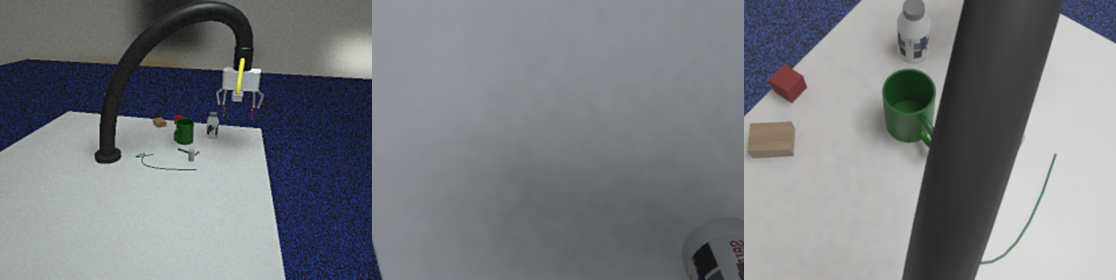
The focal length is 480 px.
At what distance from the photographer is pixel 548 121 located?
25.0 cm

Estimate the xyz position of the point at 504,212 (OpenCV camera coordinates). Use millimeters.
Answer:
(-31, 41, 276)

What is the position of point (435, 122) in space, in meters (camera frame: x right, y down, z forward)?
(-0.065, -0.009, 0.251)

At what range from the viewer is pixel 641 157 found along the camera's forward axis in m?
0.26

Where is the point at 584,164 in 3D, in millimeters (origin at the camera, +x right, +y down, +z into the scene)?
(14, 13, 262)

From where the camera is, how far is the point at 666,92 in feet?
0.80

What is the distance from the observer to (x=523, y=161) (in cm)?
26.1

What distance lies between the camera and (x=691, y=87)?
241mm

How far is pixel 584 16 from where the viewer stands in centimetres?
22.5

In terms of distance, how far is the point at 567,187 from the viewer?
0.880 feet

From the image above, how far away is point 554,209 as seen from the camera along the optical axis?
27.5 centimetres

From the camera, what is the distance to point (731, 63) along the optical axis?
0.771 ft
